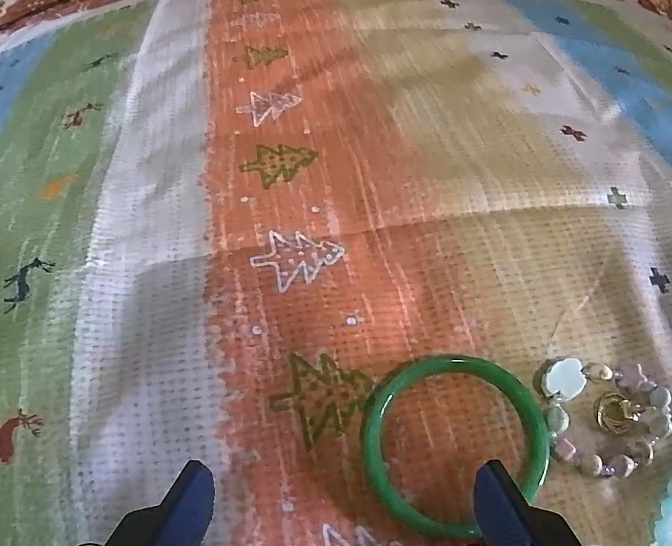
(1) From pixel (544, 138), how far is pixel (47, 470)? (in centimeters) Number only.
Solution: 31.8
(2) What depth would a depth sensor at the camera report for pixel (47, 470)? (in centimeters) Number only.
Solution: 14.1
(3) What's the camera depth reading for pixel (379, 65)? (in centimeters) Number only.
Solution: 30.7
